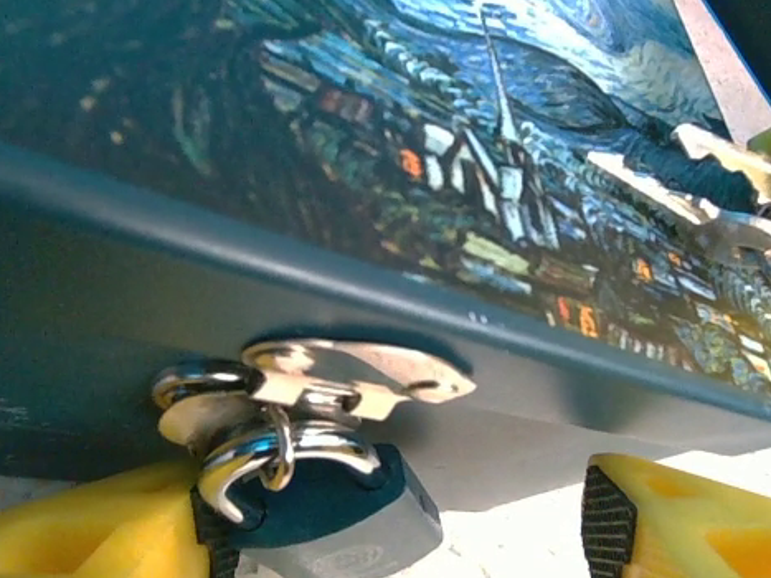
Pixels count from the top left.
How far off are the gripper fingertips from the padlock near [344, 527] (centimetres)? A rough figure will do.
2

